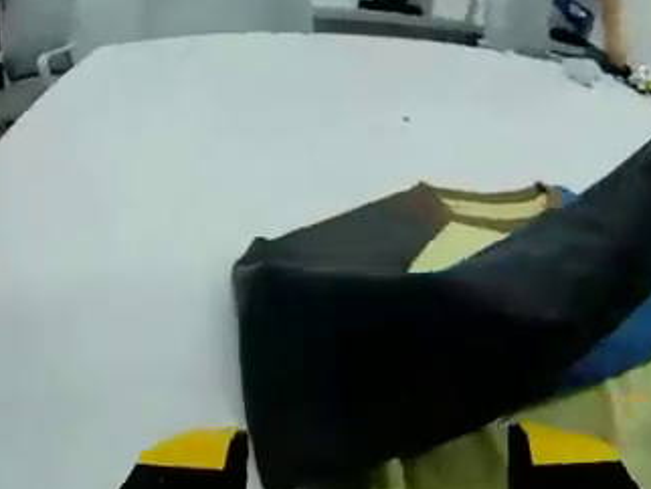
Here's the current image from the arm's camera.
**Which sits in front relative to the camera, pixel (375, 138) or pixel (393, 1)?
[a] pixel (393, 1) [b] pixel (375, 138)**
b

**Could you check if pixel (104, 178) is closer to the camera than 590 mm?
[a] No [b] Yes**
b

**Looking at this photo, what's the depth of pixel (474, 31)?
[a] 841 mm [b] 2083 mm [c] 1323 mm**
b

**How far off is pixel (474, 31) from pixel (375, 138)?
[a] 1076 mm [b] 2135 mm**
b

**What is the true 3D distance from pixel (104, 178) to pixel (393, 1)?
[a] 2123 mm [b] 3578 mm**
a

**Pixel (366, 298) — depth?
[a] 252 mm [b] 129 mm**
b

**what depth is pixel (98, 136) at
[a] 389 mm [b] 231 mm [c] 1106 mm [d] 656 mm**
a

